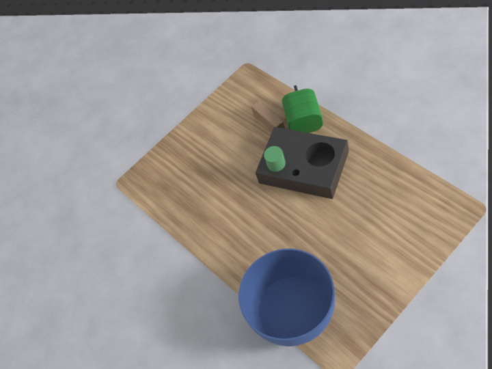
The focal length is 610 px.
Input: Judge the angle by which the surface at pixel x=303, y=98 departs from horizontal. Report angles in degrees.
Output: 1
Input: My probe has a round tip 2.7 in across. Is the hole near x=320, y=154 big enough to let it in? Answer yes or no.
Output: No.
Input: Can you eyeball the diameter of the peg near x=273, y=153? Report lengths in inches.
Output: 0.9
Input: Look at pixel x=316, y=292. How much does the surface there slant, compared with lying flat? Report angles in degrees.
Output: 0
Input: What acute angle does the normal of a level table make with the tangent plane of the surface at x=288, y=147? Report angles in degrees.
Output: 90
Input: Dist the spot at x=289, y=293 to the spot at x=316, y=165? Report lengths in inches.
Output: 6.9
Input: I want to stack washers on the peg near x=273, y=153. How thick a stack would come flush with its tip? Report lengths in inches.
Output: 0.9
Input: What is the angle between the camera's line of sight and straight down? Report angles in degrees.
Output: 34
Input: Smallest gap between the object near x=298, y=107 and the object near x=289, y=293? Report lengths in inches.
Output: 7.5
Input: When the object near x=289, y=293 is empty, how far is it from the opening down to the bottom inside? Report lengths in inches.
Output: 2.0
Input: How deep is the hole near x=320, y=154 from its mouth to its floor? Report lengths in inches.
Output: 0.8
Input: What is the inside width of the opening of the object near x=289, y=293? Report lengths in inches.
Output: 3.9
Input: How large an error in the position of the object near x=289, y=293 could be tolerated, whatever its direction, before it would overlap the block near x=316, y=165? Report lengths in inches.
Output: 3.9
